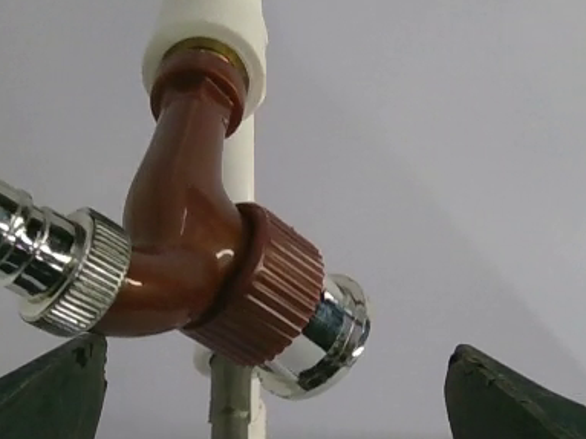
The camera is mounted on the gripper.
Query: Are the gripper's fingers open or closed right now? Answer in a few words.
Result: Open, with fingers apart
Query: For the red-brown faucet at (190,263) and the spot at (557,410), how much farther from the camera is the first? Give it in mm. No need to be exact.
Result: approx. 44 mm
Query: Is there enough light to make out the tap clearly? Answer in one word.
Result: Yes
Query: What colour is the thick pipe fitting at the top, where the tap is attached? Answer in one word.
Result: White
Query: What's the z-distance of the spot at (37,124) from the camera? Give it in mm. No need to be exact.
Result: approx. 583 mm
